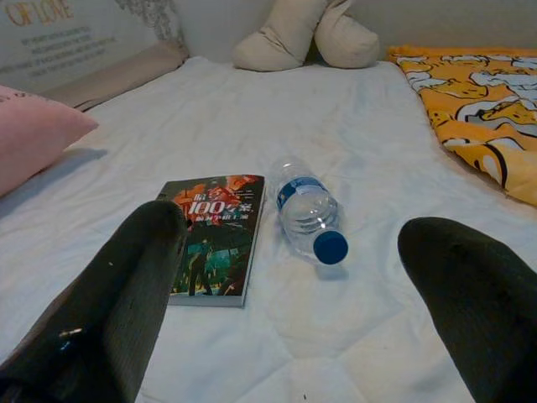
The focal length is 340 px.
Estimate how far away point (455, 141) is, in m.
0.511
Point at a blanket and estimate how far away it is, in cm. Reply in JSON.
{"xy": [478, 92], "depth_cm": 75.1}
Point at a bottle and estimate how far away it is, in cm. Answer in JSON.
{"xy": [308, 210], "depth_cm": 35.6}
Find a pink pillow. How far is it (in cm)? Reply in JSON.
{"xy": [39, 126], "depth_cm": 47.4}
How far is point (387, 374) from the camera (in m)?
0.252
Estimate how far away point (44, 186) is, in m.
0.511
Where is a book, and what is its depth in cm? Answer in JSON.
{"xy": [221, 206], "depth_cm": 41.7}
